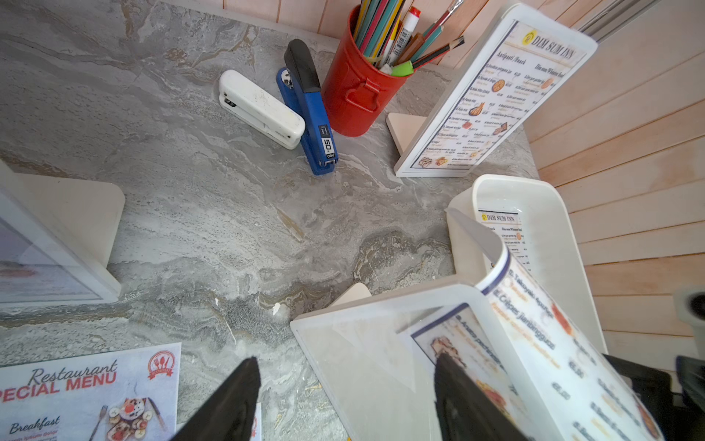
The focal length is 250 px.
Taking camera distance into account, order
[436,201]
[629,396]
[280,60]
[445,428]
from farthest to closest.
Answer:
[436,201] > [280,60] > [629,396] > [445,428]

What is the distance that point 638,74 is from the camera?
47.1 cm

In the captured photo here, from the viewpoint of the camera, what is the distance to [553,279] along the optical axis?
0.45m

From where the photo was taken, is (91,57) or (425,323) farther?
(91,57)

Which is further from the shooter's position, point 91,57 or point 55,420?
point 91,57

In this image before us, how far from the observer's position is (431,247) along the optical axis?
38.6 centimetres

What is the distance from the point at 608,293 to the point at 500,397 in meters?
0.64

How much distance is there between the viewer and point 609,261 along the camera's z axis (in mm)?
529

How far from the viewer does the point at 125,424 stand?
0.21 m

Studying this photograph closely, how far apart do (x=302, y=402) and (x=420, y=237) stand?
0.26 metres

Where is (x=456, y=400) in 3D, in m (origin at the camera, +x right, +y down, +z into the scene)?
(0.034, 0.050, 0.075)

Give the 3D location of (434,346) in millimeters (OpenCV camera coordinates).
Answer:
(52, 67, 147)

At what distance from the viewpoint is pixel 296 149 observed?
1.084 feet

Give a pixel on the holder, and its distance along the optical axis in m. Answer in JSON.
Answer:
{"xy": [344, 335], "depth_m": 0.206}

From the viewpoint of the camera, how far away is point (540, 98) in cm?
32.7

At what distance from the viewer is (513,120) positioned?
0.35 metres

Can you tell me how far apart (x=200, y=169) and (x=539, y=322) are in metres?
0.32

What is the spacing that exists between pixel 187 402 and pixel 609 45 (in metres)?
0.88
